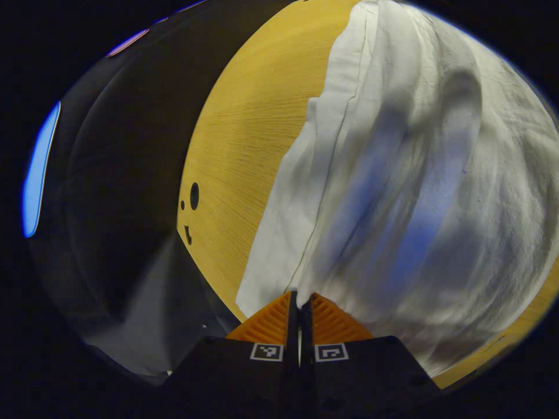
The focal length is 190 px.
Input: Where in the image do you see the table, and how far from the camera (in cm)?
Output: column 243, row 133, 22.8 cm
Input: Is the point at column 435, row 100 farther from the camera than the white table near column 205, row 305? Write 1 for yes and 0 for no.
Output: no white table in this image
